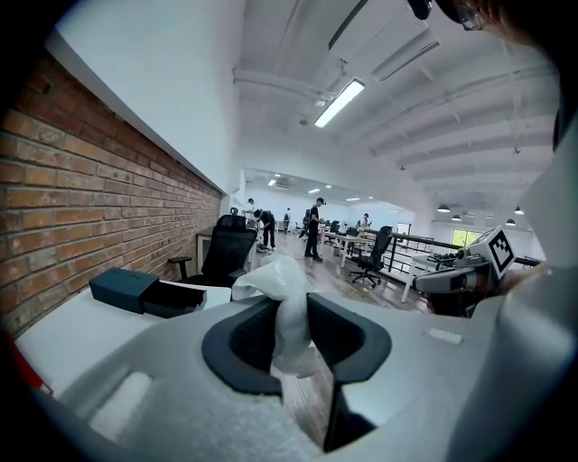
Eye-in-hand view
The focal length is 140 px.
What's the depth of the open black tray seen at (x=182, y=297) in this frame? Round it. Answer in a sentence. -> The open black tray seen at (x=182, y=297) is at a depth of 0.4 m.
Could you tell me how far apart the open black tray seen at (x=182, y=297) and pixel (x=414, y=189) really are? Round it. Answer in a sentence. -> Going straight from the open black tray seen at (x=182, y=297) to pixel (x=414, y=189) covers 6.7 m.
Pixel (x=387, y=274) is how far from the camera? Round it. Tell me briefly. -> By my estimate, pixel (x=387, y=274) is 2.7 m from the camera.
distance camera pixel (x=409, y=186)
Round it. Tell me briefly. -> In camera coordinates, pixel (x=409, y=186) has a depth of 4.0 m.
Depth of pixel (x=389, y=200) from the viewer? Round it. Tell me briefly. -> In camera coordinates, pixel (x=389, y=200) has a depth of 4.0 m.
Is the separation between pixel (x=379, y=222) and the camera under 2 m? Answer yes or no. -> No
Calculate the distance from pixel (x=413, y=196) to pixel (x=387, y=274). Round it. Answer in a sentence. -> The actual distance between pixel (x=413, y=196) and pixel (x=387, y=274) is close to 3.6 m.
